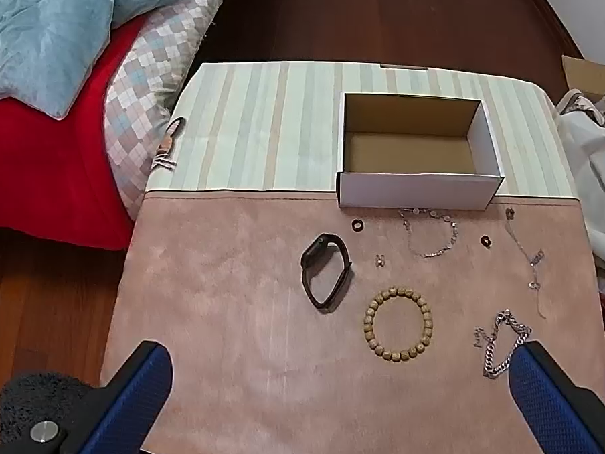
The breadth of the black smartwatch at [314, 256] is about 5.3 cm.
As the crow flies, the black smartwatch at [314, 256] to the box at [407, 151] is 19.1 cm.
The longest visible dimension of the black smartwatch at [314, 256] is 8.3 cm.
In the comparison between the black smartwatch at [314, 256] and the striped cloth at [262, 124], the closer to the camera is the black smartwatch.
